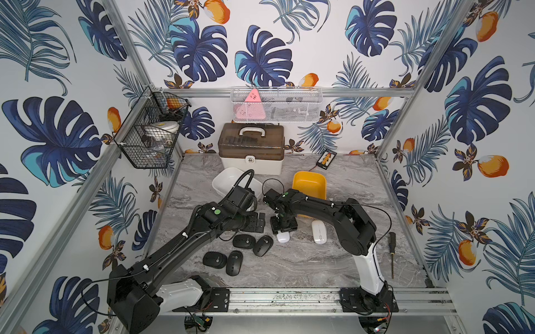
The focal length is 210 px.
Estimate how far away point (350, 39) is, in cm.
79.7
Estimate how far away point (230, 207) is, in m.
0.58
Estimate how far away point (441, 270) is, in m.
0.81
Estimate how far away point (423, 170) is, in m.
0.91
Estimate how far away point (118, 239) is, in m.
0.76
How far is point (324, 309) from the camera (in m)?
0.75
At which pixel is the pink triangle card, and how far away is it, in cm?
(252, 109), 88.5 cm
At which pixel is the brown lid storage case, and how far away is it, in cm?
(252, 148), 98.4 cm
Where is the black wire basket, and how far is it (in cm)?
(147, 139), 95.7 cm
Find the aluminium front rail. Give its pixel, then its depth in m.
(243, 301), 0.772 m
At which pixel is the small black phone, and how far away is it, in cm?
(326, 158), 119.9 cm
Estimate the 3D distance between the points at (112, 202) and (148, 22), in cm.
66.2
